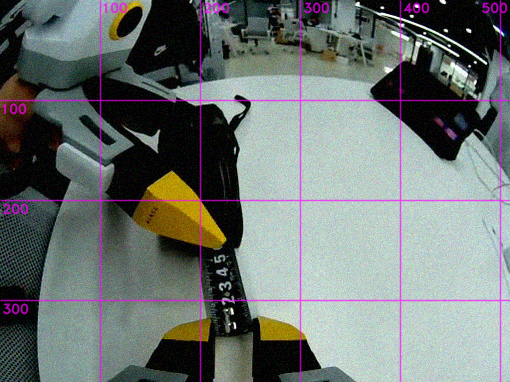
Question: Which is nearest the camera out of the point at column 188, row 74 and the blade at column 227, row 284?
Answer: That's the blade at column 227, row 284.

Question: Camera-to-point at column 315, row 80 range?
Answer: The depth is 0.41 m.

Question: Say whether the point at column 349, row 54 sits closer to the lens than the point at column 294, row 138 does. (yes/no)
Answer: No.

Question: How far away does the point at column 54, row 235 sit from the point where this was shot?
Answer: Depth: 0.16 m.

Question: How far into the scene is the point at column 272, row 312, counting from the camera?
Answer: About 0.12 m from the camera.

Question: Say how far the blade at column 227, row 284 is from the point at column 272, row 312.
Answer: 0.04 m or so.

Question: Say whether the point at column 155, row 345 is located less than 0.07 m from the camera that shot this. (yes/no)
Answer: No.

